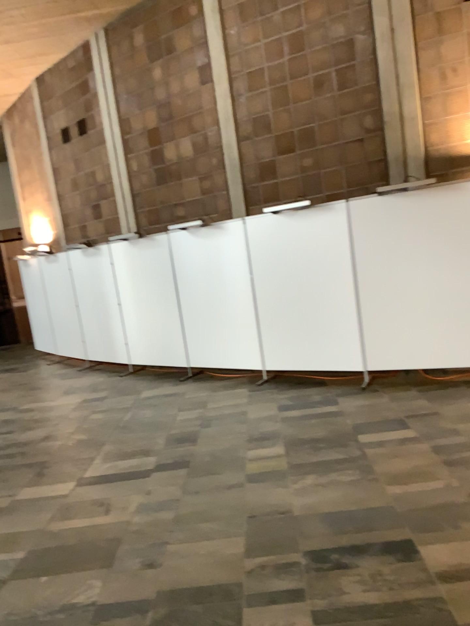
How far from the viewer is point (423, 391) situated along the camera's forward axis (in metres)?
4.96

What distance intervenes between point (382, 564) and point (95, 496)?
2.07 metres

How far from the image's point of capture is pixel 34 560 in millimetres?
3023

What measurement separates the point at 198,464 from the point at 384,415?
1.67 meters

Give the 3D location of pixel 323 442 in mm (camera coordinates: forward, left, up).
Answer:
(4082, -705, -1079)

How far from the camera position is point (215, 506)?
3.32 metres

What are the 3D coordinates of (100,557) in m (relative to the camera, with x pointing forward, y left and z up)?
(2.94, 0.76, -1.43)

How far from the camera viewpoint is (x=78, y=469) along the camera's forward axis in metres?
4.23

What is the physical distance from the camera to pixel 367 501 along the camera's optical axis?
10.3 feet

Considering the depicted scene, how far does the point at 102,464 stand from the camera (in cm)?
425

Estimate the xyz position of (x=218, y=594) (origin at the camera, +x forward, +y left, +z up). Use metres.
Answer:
(2.49, 0.08, -1.39)

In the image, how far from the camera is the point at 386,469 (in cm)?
351

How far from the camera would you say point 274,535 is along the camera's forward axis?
9.56ft

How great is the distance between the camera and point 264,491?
3426 mm
